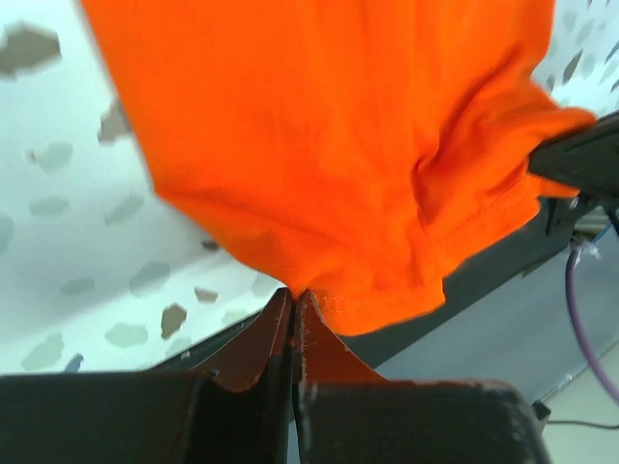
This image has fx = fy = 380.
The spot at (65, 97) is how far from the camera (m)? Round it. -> 0.12 meters
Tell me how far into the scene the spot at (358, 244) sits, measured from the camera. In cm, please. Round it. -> 19 centimeters
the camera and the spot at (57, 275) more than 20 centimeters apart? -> nope
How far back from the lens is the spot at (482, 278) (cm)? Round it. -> 31 centimeters
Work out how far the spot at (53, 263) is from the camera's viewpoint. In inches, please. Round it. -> 5 inches
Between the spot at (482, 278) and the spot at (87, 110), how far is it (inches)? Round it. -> 12 inches
